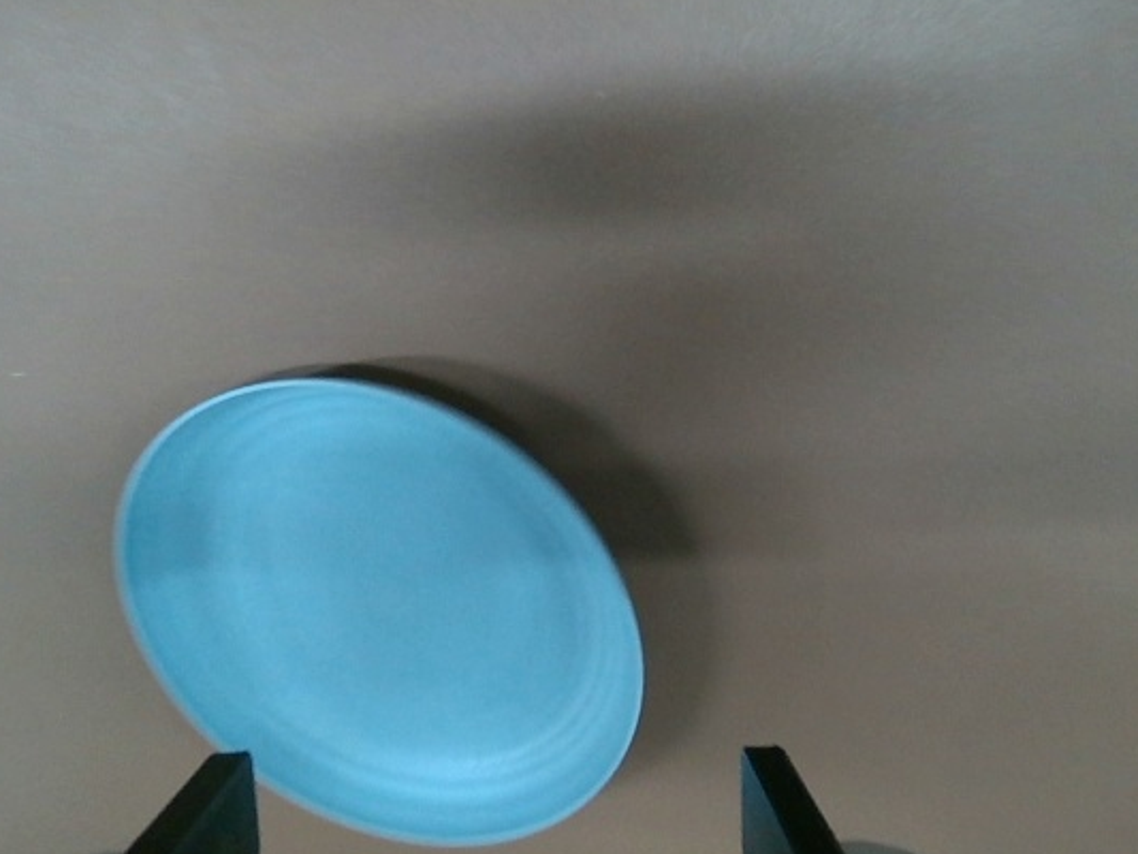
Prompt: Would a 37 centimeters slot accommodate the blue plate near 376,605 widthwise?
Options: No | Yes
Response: Yes

